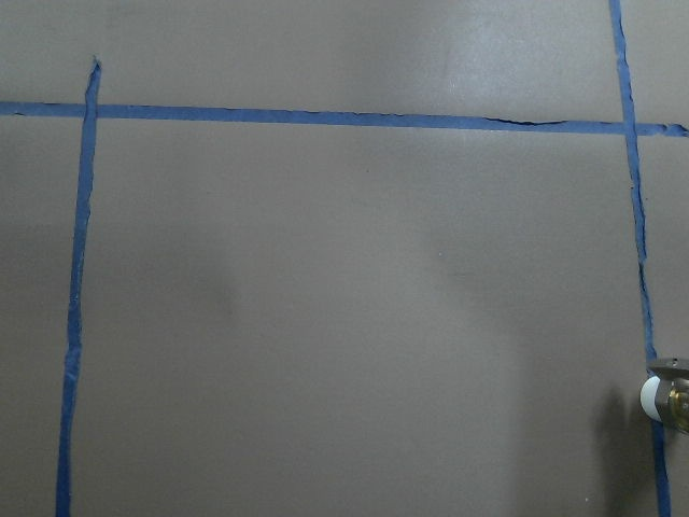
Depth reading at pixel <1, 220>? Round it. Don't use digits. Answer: Thirteen inches
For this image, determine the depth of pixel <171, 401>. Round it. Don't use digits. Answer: Thirteen inches
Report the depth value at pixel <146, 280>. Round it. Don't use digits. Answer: Thirteen inches
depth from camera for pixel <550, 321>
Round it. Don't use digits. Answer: Fourteen inches
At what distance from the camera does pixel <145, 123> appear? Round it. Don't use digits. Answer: Fourteen inches
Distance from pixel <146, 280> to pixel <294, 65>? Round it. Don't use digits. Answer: Seven inches
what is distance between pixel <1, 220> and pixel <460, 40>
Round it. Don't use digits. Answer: Fourteen inches
